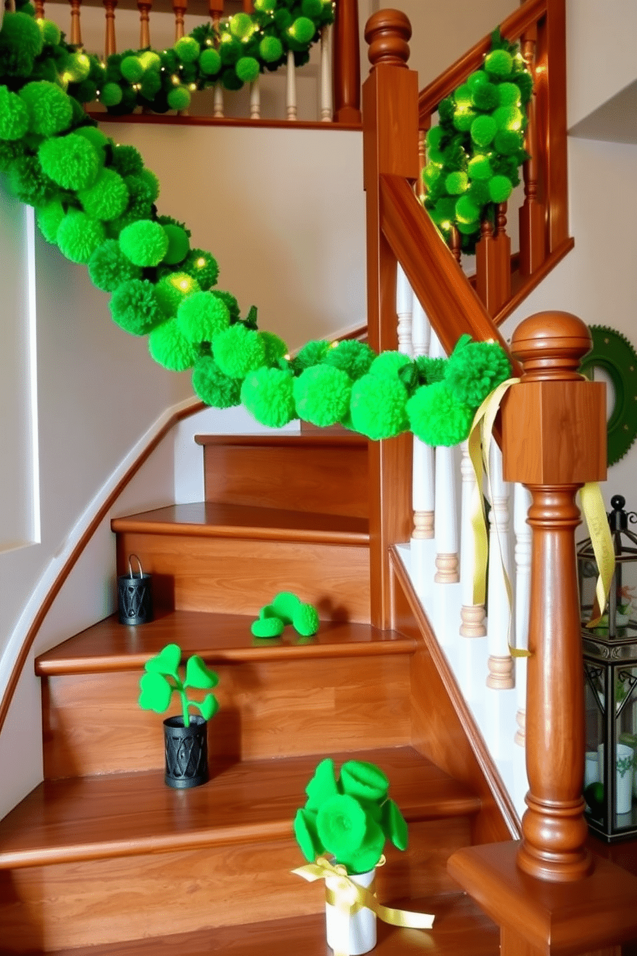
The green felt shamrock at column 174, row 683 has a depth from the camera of 255.2 cm.
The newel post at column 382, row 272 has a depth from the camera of 274.2 cm.
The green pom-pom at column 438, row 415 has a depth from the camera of 201.9 cm.
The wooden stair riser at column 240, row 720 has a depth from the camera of 259.7 cm.
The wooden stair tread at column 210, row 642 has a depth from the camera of 262.8 cm.
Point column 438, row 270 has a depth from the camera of 241.9 cm.
